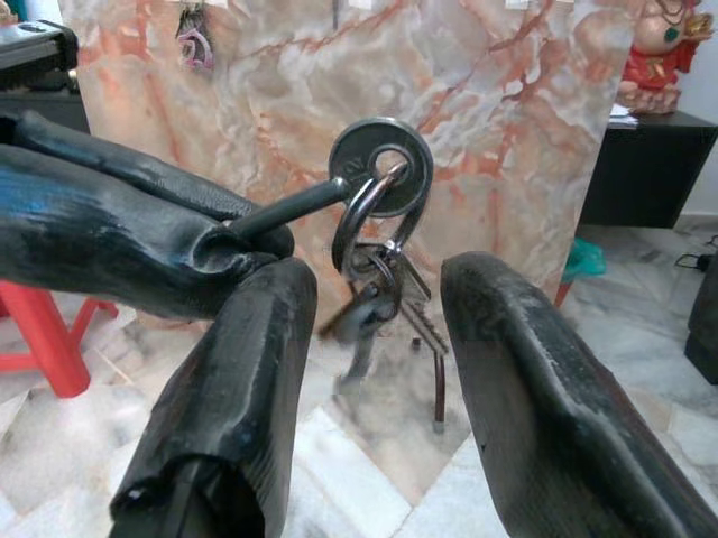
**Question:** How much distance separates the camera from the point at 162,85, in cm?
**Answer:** Roughly 77.0cm

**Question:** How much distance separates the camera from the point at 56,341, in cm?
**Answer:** Roughly 104.3cm

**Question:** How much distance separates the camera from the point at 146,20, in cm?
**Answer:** Roughly 72.7cm

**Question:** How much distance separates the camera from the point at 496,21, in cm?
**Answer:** Roughly 72.2cm

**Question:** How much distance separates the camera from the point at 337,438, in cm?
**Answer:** Roughly 103.2cm

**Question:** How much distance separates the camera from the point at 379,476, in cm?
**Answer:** Roughly 95.6cm

